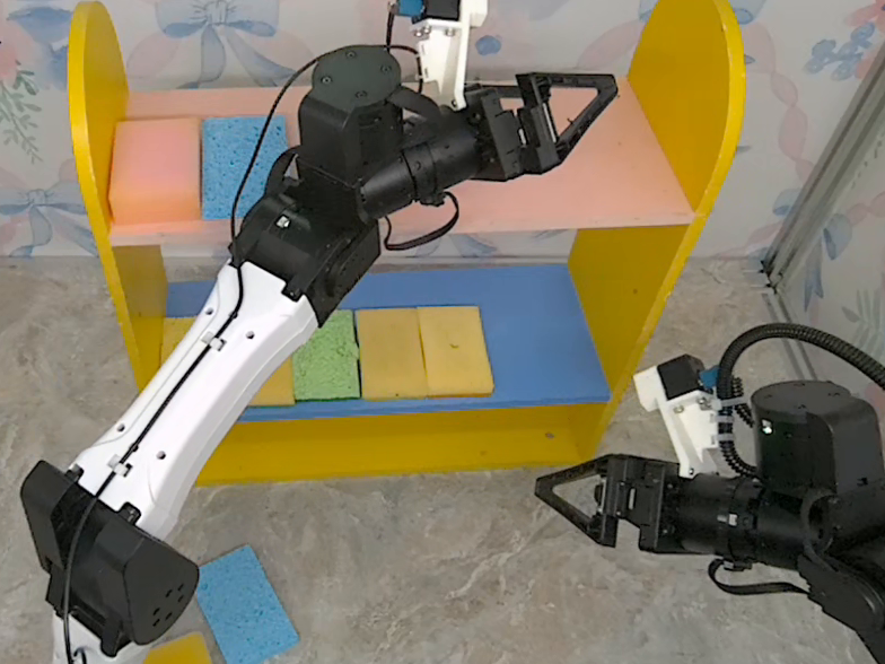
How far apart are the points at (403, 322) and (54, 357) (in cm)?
48.5
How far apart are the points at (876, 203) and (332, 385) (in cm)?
74.2
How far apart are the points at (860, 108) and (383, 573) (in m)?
0.814
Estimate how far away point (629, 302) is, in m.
0.801
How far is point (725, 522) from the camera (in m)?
0.578
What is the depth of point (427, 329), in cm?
94.3
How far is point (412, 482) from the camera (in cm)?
101.0
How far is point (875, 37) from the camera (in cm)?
99.5
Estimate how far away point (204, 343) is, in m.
0.536
